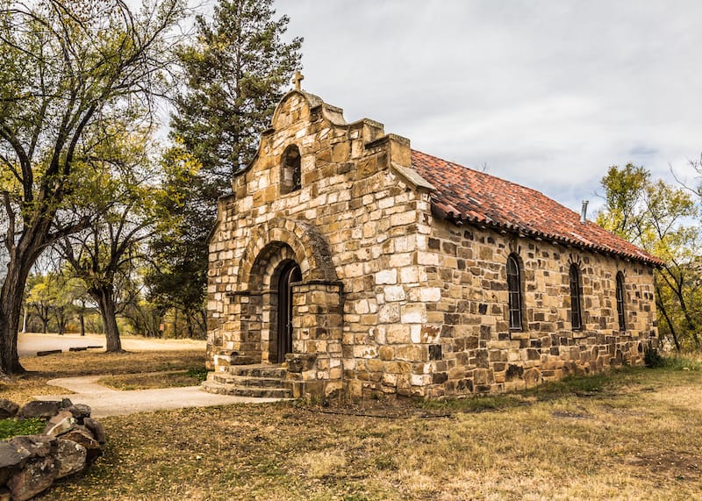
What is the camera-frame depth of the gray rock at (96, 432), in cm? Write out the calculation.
Edges: (85, 417), (105, 443)
Real size across the line of sight ~ 37.6 cm
Size in the image = sqrt((105 - 85)**2 + (443 - 417)**2) = 33 px
Focal length ~ 540 px
Distance = focal length * real size / size in the image = 540 * 37.6 / 33 = 615.3 cm
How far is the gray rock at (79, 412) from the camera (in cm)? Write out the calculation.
Edges: (70, 406), (83, 423)
Real size across the line of sight ~ 24.6 cm
Size in the image = sqrt((83 - 70)**2 + (423 - 406)**2) = 21 px
Distance = focal length * real size / size in the image = 540 * 24.6 / 21 = 632.6 cm
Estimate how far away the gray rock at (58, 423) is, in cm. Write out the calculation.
Edges: (44, 434), (73, 414)
Real size across the line of sight ~ 37.9 cm
Size in the image = sqrt((73 - 44)**2 + (434 - 414)**2) = 35 px
Distance = focal length * real size / size in the image = 540 * 37.9 / 35 = 584.7 cm
